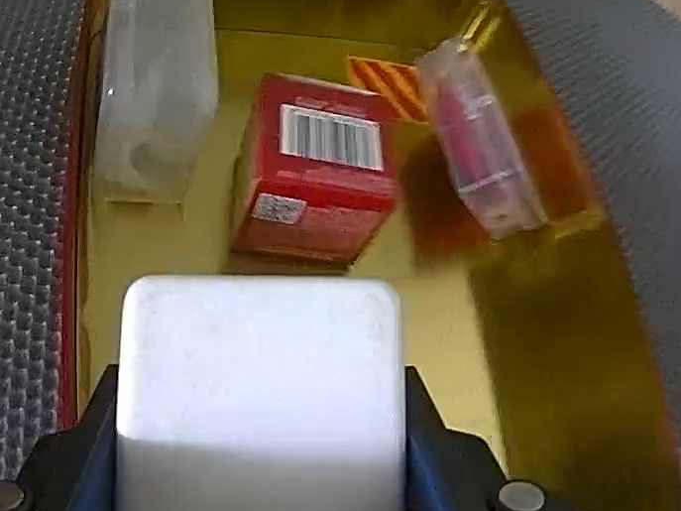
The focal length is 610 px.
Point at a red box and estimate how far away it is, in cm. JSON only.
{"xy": [315, 166], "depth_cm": 18.0}
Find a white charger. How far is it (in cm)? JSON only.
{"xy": [259, 413], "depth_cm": 9.1}
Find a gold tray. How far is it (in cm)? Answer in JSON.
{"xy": [567, 375], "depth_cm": 19.7}
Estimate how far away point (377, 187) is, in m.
0.180
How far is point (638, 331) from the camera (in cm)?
17.5
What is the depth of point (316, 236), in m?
0.198
